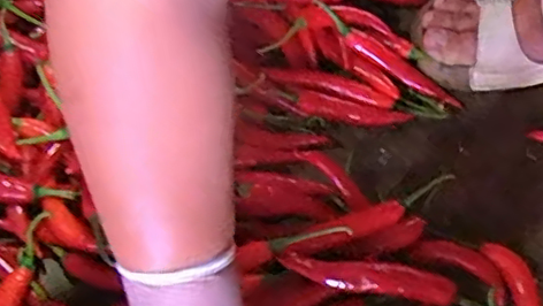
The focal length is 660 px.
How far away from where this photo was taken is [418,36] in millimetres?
588

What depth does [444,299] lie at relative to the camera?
0.480 metres

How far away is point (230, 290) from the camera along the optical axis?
38.9 cm

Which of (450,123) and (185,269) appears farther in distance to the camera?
(450,123)

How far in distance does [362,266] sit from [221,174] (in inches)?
6.81

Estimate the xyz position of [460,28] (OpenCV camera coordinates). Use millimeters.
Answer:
(166, -109, 563)

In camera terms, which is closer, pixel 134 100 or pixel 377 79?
pixel 134 100

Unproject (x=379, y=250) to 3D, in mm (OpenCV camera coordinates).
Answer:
(83, 75, 507)

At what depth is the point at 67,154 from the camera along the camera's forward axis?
1.725 ft

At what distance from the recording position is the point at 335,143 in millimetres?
566

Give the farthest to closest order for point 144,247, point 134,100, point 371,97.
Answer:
point 371,97, point 144,247, point 134,100

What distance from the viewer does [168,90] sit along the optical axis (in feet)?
1.065

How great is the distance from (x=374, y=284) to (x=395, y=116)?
15.8 cm

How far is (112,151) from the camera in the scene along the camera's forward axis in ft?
1.093

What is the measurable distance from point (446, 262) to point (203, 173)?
23.7 cm

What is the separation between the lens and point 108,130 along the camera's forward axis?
1.074ft

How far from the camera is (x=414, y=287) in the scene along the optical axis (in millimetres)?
482

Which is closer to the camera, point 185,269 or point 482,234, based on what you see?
point 185,269

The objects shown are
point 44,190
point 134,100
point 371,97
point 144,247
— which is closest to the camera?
point 134,100

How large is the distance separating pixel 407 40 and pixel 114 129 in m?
0.333

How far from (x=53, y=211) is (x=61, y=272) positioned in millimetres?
87

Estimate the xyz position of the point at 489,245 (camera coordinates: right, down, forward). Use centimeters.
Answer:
(16.8, 7.2, 50.0)

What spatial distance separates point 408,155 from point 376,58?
0.298 ft
